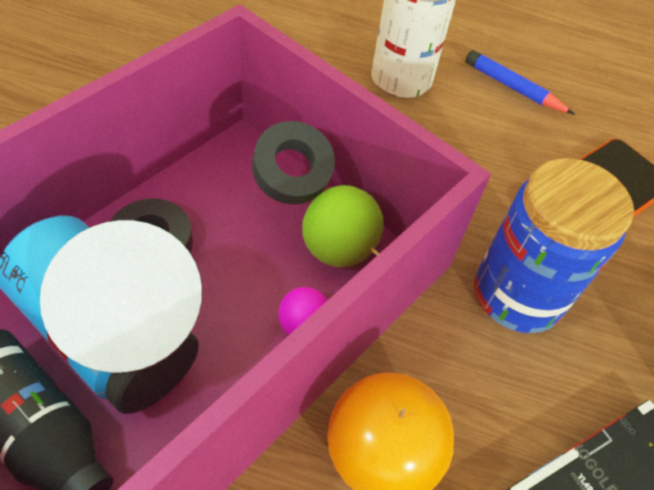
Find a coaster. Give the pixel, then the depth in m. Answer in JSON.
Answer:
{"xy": [121, 296], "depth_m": 0.399}

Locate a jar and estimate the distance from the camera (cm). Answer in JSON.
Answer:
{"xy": [552, 243], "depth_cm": 42.1}

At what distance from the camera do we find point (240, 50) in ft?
1.817

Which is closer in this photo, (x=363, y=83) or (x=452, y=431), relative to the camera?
(x=452, y=431)

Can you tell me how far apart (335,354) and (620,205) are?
0.216 m

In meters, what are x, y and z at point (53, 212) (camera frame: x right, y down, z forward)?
(-0.218, -0.026, 0.502)

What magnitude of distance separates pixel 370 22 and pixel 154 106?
0.324m

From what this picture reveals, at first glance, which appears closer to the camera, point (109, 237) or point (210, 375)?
point (109, 237)

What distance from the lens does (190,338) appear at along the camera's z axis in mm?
422

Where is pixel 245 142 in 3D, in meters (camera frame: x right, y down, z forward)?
(-0.078, -0.098, 0.603)

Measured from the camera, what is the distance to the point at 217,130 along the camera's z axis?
0.600 metres

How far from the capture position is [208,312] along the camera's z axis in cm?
49.6

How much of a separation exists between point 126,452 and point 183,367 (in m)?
0.067

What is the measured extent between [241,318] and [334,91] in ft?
0.633

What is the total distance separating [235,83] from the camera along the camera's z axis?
0.578m

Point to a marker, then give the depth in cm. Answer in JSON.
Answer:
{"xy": [514, 81], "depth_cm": 67.3}

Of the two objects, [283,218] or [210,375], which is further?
[283,218]

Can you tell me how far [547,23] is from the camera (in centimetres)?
76.1

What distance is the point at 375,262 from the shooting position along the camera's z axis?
1.295 feet

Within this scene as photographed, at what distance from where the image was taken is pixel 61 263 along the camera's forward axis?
39.9 cm
